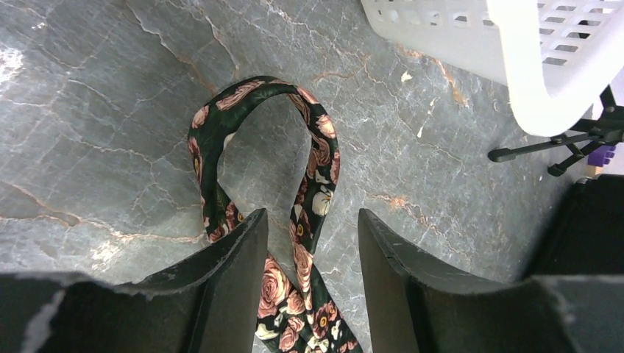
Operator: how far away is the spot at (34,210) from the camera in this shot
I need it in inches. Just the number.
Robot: 4.8
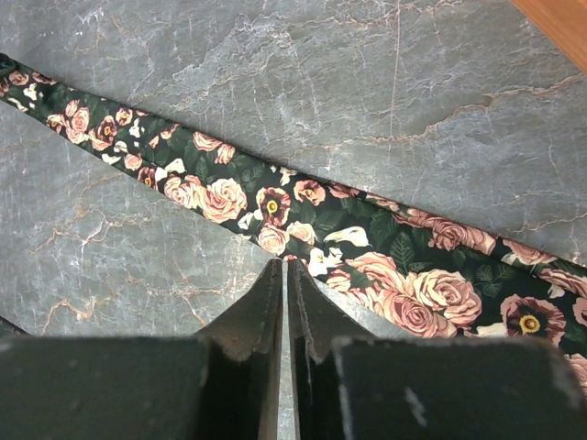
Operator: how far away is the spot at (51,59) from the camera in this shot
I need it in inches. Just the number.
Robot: 14.1
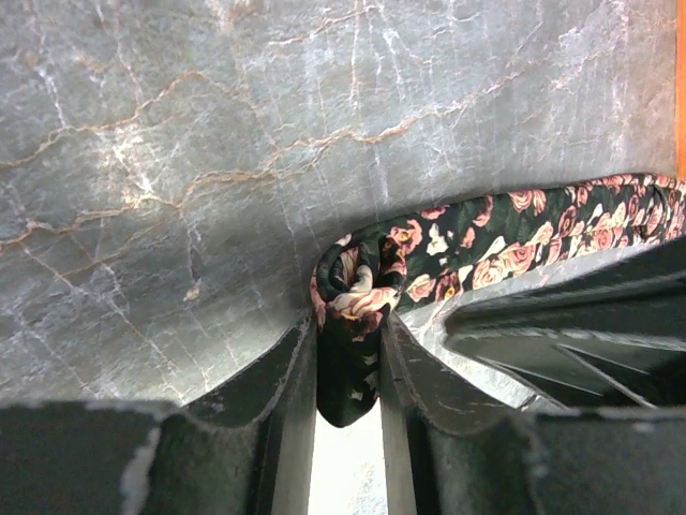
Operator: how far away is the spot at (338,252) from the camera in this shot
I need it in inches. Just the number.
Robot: 5.8
